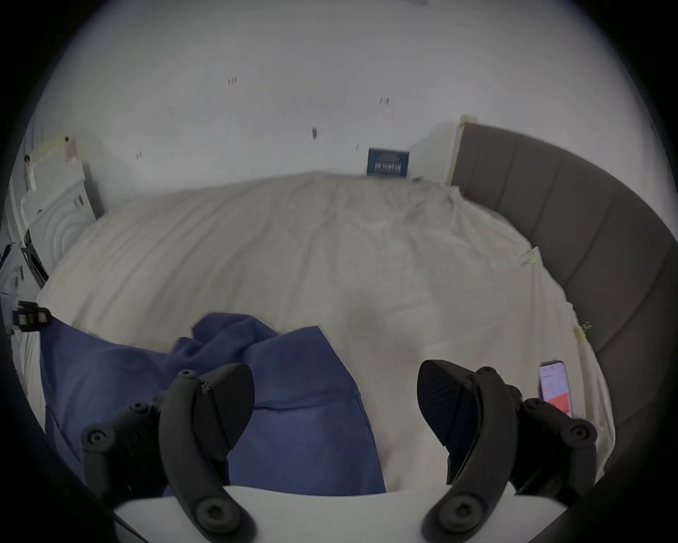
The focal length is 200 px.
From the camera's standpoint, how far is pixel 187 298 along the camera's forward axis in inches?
9.89

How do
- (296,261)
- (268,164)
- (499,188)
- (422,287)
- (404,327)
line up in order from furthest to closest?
1. (268,164)
2. (499,188)
3. (296,261)
4. (422,287)
5. (404,327)

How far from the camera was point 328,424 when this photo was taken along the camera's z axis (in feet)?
0.457

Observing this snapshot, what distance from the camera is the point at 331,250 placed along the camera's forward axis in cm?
34.0

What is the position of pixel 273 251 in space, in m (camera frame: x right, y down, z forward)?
(-0.114, -0.035, 0.336)

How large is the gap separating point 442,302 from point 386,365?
0.123 metres

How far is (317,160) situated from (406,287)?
69.7cm

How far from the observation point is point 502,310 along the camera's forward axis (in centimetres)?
23.3

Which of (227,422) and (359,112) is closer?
(227,422)

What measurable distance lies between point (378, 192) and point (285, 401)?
0.555 metres

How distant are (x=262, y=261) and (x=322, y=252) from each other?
10.3cm

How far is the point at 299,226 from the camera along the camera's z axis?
0.401 m

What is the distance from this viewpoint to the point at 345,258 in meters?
0.324

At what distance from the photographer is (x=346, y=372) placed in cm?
18.1

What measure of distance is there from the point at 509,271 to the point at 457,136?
0.680m

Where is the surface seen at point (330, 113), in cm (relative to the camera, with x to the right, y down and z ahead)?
(-3.5, -60.9, 61.6)

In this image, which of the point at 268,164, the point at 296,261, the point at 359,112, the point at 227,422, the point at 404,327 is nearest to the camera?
the point at 227,422

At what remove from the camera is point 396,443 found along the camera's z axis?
135mm

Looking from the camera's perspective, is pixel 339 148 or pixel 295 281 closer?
pixel 295 281

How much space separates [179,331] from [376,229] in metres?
0.380

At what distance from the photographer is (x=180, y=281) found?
27.5cm

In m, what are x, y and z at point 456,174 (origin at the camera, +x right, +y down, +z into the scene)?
(0.457, -0.379, 0.636)

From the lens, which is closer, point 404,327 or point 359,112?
point 404,327
